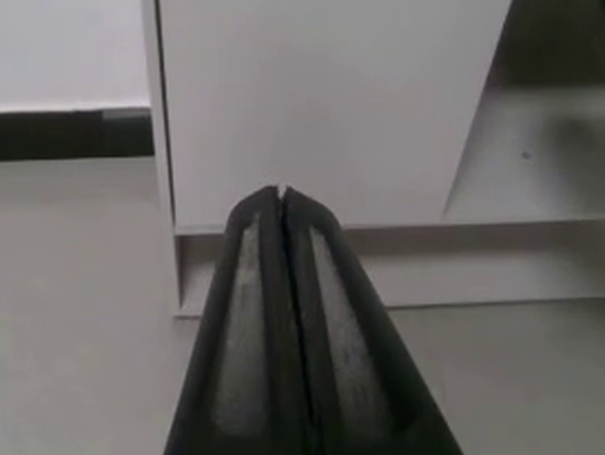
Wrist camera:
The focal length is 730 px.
Is point (391, 89) less than 80 centimetres away from where the picture was taken? Write 1 for yes and 0 for no.
=> 1
Depth estimate for point (231, 145), please. No need to be exact.
=> 46 centimetres.
Give the depth of point (592, 158) relative to the camera. No need to be exact.
=> 60 centimetres.
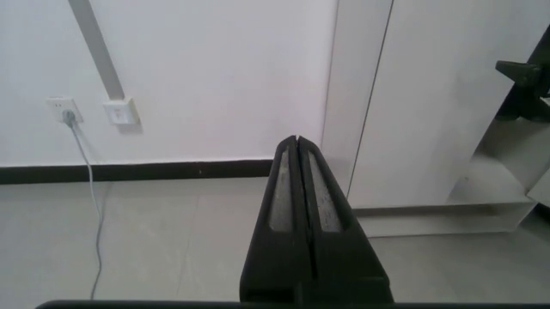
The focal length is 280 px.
Is point (229, 237) less than 120 centimetres away from where the picture was taken? Write 1 for yes and 0 for no.
=> 1
Depth estimate for point (59, 231), please. No need to be exact.
=> 64 centimetres.
Give the depth of point (467, 80) relative to the camera. No need to be exact.
=> 39 centimetres.
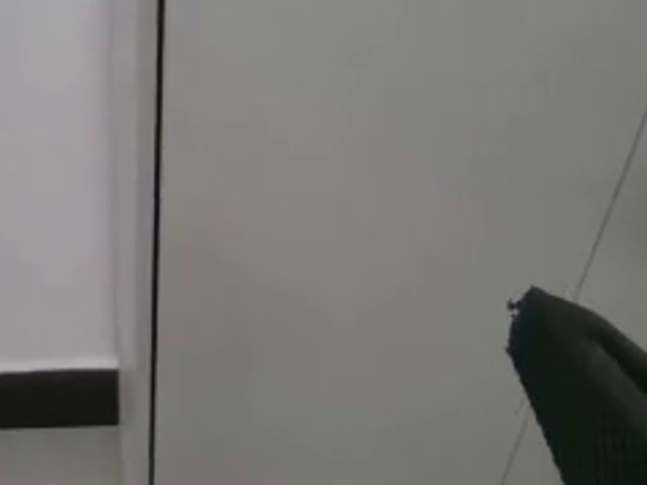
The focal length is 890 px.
Is point (147, 201) less than 74 centimetres away from where the picture was taken? Write 1 for yes and 0 for no.
=> 1
Depth estimate for point (464, 247), please. No need to be exact.
=> 42 centimetres.
Give the depth of point (488, 299) relative to the camera. No need to be exact.
=> 44 centimetres.
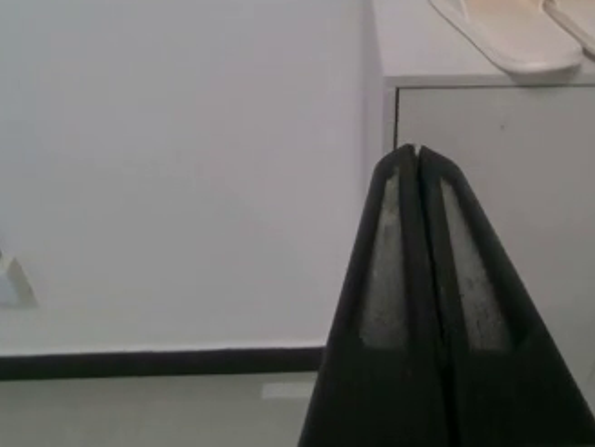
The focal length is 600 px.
Is point (162, 278) less than 100 centimetres away from where the picture was taken? Write 1 for yes and 0 for no.
=> 1
Depth estimate for point (185, 84), please. No need to be exact.
=> 60 centimetres.
Give the depth of point (44, 417) relative to the camera. No need to be exact.
=> 88 centimetres.
